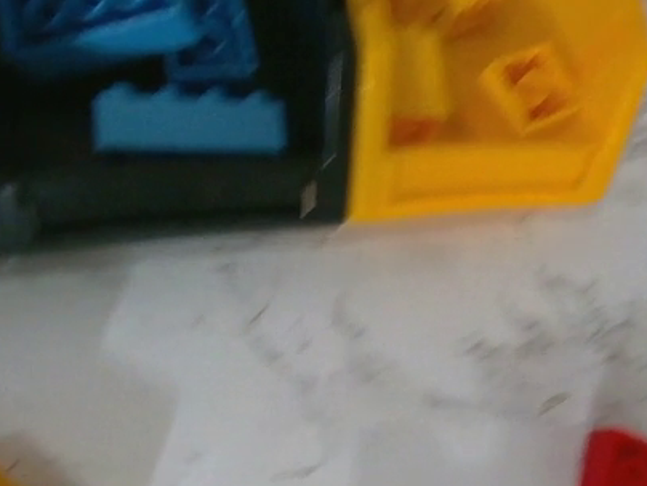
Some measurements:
[request] Depth of the long blue lego at 225,55 from the viewer?
[reply] approximately 23.6 centimetres
[request] which one is more distant the red lego at 626,467 or the small blue brick at 164,122
[reply] the red lego
[request] Sanity check: how long is the small blue brick at 164,122 really?
[reply] approximately 6.4 centimetres
